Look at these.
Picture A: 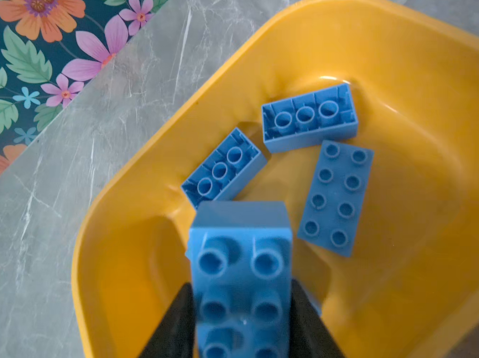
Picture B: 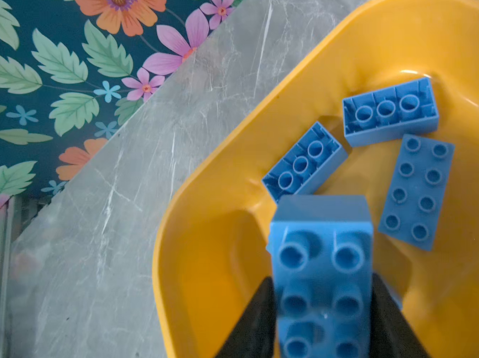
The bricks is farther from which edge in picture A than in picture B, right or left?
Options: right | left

right

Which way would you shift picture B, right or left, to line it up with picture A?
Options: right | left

left

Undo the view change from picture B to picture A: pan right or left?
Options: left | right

left

